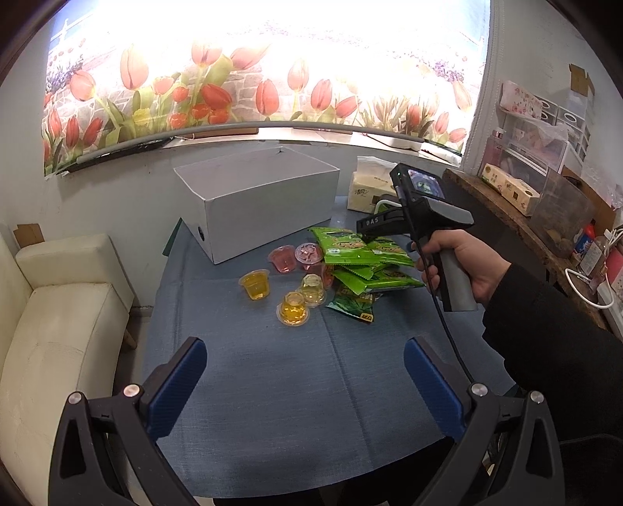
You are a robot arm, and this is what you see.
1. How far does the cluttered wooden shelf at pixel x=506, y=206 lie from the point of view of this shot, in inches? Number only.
21.9
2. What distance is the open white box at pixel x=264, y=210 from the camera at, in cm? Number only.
39.4
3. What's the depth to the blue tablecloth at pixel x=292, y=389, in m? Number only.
0.253
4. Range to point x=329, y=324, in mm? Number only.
329
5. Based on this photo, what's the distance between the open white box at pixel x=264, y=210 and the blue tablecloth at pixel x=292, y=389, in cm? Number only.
28.3
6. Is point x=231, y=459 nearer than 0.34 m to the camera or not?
Yes.
